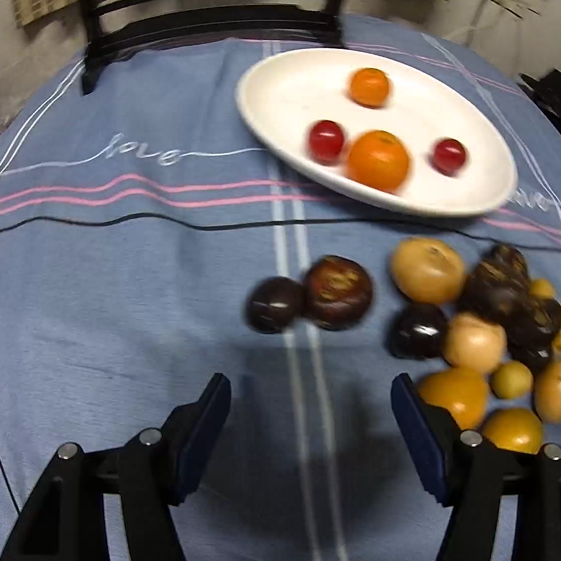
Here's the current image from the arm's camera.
1. Which would be the incorrect pick if the instruction was 'take the one on the right in this view', the dark purple fruit at [275, 303] or the dark red tomato at [448, 153]?
The dark purple fruit
2. If the picture were mirrored horizontally, on which side of the dark red tomato at [448, 153] would the dark purple fruit at [275, 303] show up, left or right?
Right
